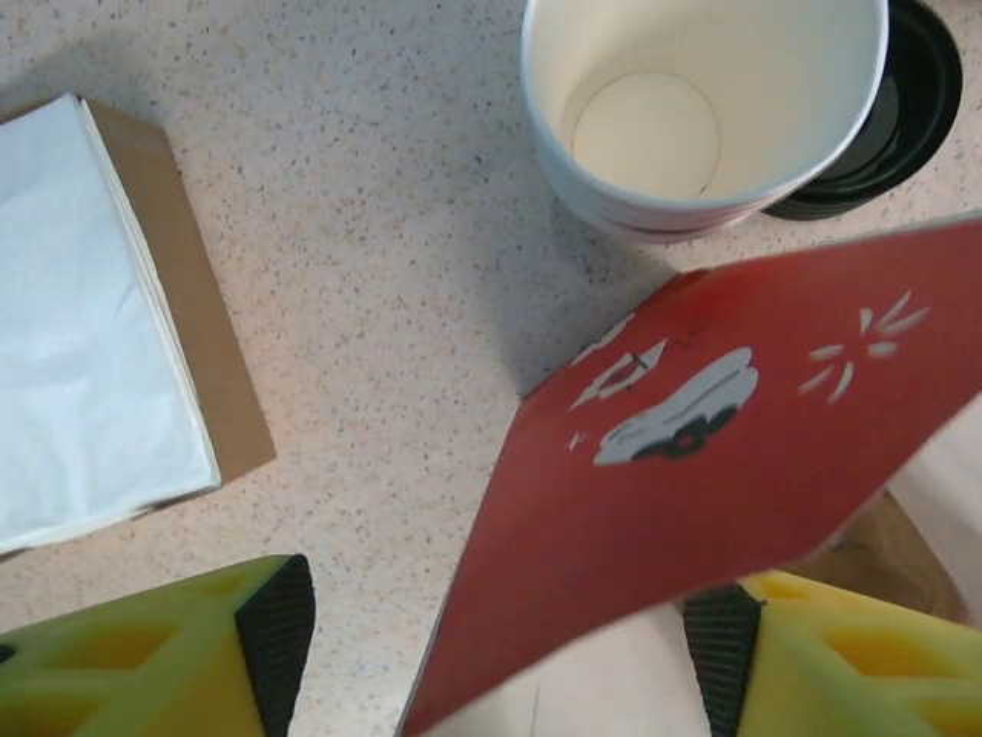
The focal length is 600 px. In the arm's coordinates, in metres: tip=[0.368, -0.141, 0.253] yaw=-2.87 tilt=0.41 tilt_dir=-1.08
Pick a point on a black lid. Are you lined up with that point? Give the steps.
Black lid: pixel (909, 123)
Where the gripper would land: (543, 398)
Gap right in the image ≈ 0.154 m
Gap up in the image ≈ 0.124 m
Image right, in the arm's axes = (cos(yaw), sin(yaw)) = (cos(-2.87), sin(-2.87)) = (-0.963, -0.268)
Image up, in the arm's axes = (-sin(yaw), cos(yaw)) = (0.268, -0.963)
Move = gap right × image right + gap up × image up = 0.154 × (-0.963, -0.268) + 0.124 × (0.268, -0.963) = (-0.115, -0.161) m
Goal = tip + move = (0.368, -0.141) + (-0.115, -0.161) = (0.253, -0.302) m
Length of the move = √((-0.115)² + (-0.161)²) = 0.198 m
Lined up (within 0.02 m)? 0.198 ≥ 0.02, so no
